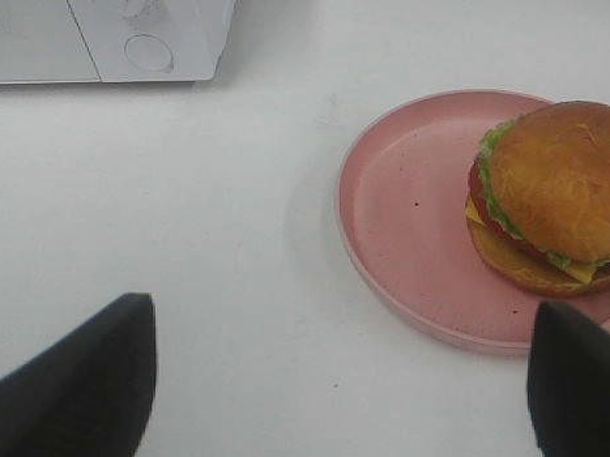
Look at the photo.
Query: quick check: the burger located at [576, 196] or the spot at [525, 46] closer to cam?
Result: The burger located at [576, 196].
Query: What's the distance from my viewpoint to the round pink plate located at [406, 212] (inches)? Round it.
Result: 17 in.
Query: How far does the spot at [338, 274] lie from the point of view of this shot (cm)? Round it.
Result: 40 cm.
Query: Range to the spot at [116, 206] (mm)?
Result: 446 mm.
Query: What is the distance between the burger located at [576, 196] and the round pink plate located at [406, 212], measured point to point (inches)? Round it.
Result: 5 in.
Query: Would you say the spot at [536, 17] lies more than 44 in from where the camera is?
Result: No.
